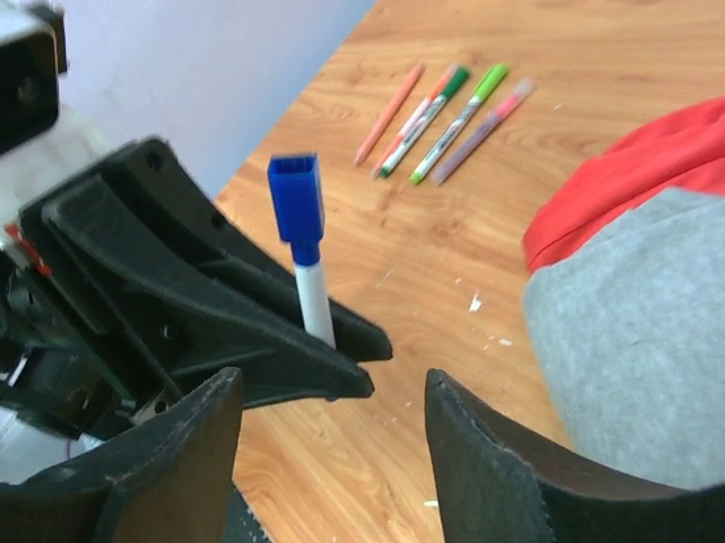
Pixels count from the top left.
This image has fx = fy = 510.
- Figure out the length of the small blue pen cap @ 292,174. Report lengths in m. A rough figure will do. Reply in plain English.
- It's 0.03 m long.
- Which is nearer to us in this shot, the small blue pen cap @ 292,174 or the orange-ended pen @ 409,82? Reply in plain English.
- The small blue pen cap is nearer the lens.
